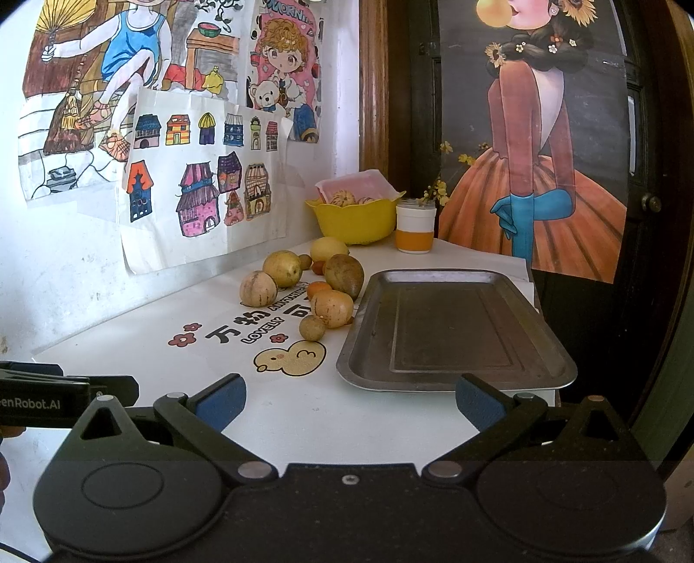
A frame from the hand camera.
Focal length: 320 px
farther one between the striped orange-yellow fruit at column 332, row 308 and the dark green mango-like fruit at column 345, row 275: the dark green mango-like fruit
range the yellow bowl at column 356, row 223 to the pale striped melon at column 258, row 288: 31.4cm
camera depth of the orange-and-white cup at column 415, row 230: 61.6cm
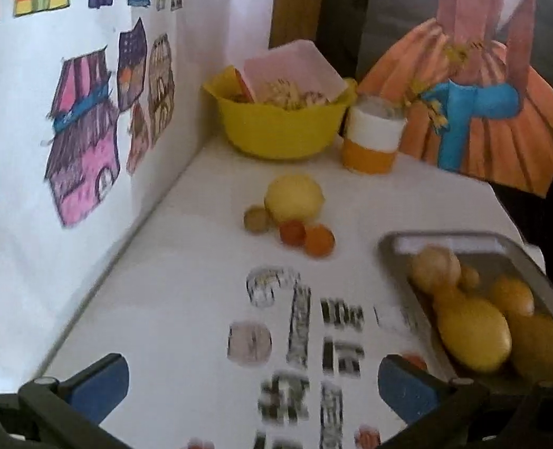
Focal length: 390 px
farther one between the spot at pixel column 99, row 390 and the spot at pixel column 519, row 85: the spot at pixel column 519, row 85
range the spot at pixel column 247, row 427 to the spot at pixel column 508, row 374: 21.9cm
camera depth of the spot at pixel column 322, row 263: 36.4cm
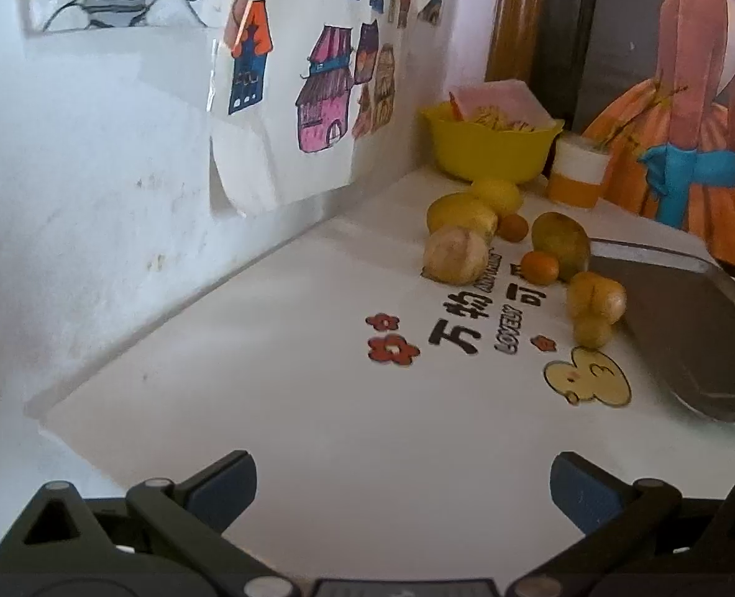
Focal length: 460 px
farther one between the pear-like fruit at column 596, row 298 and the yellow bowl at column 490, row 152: the yellow bowl
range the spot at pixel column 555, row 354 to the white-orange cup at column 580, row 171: 40.5cm
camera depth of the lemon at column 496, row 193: 47.1cm
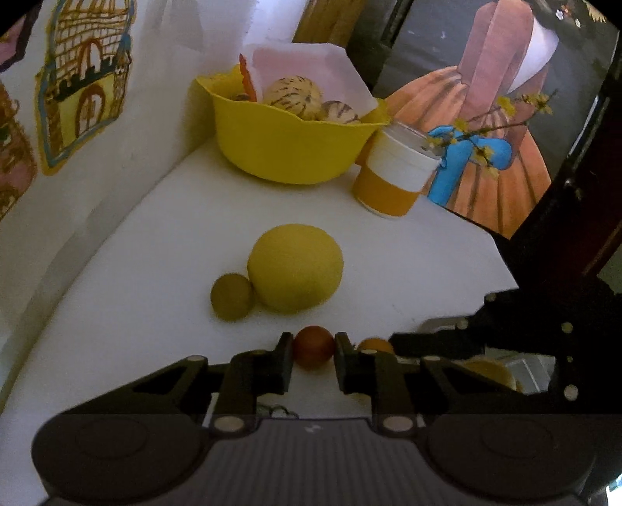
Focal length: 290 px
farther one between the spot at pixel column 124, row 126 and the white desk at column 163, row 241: the white desk at column 163, row 241
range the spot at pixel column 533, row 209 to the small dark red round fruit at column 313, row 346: 86.8cm
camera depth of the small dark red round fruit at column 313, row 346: 14.8cm
